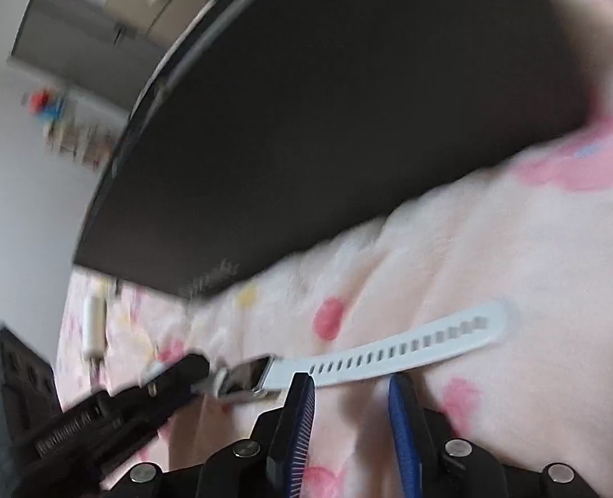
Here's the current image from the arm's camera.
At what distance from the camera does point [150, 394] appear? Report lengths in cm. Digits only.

16.2

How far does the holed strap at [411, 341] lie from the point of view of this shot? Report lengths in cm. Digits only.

10.9

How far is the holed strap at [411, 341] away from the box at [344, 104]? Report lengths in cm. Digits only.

8.4

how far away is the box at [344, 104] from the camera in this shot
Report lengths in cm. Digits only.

11.4

